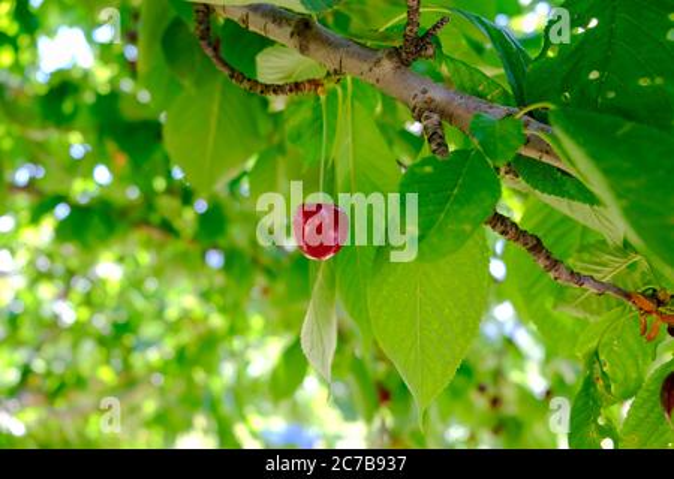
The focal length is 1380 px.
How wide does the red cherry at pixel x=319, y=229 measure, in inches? Around 0.9 inches
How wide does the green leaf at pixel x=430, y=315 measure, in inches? Around 1.7 inches
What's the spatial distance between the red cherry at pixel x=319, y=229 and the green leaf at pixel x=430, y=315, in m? Around 0.061 metres
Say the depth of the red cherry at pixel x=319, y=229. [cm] Around 55.1 centimetres
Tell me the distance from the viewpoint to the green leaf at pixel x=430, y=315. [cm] Around 52.2 centimetres
